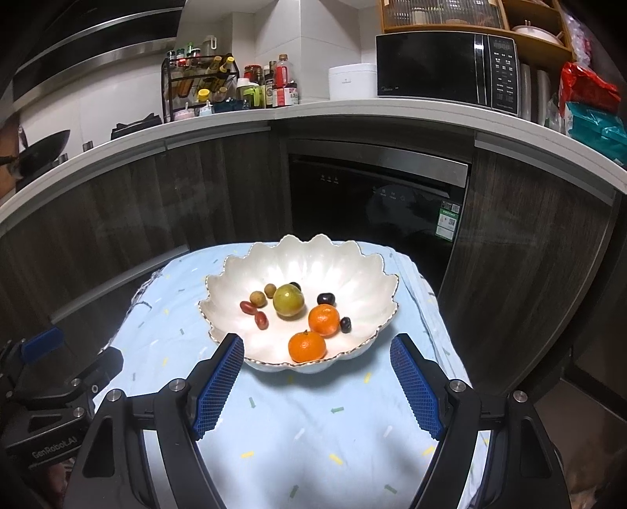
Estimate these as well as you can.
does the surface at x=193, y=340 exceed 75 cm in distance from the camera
No.
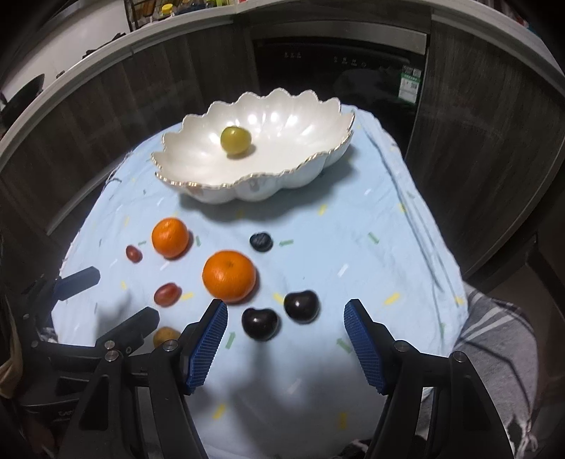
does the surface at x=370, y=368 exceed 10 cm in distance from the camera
No.
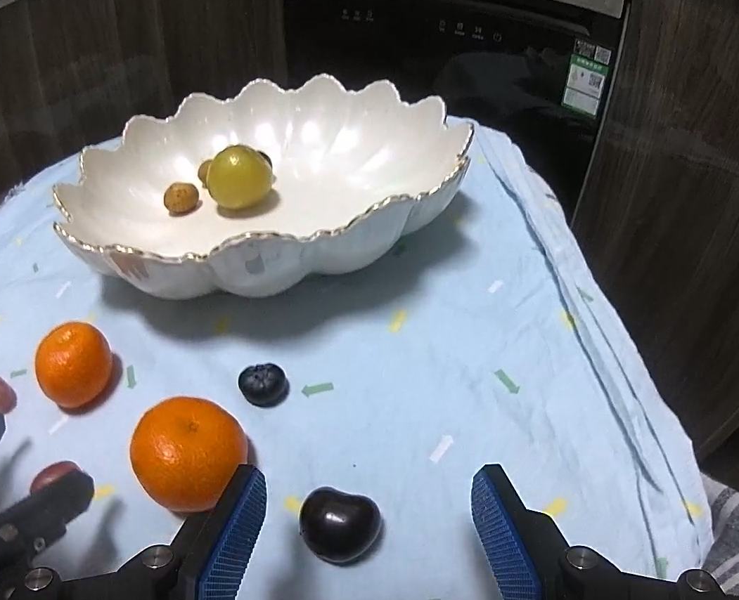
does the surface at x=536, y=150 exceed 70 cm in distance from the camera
No.
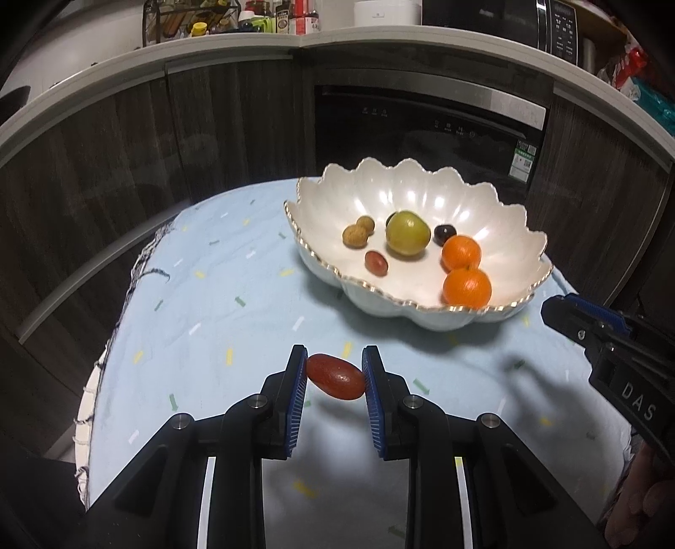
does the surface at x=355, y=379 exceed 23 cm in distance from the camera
No.
